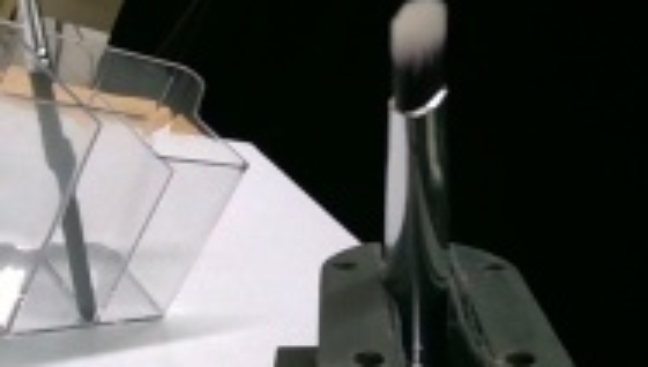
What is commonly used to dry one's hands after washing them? A towel.
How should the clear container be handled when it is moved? It should be held gently by its sides and kept upright so that its contents do not fall out.
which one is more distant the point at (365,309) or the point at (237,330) The point at (237,330).
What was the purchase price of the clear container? The photo cannot reveal that.
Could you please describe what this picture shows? A brush with a pale tip and a glossy metallic section stands upright above a dark gripper part, while a clear plastic container holding a slender dark item rests on a white surface to the left.
